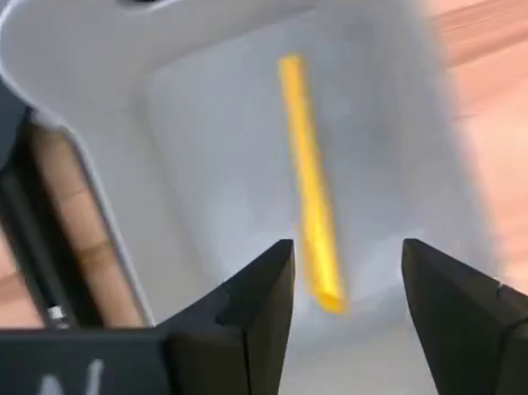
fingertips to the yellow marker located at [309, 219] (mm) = 87
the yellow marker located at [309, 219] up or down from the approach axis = down
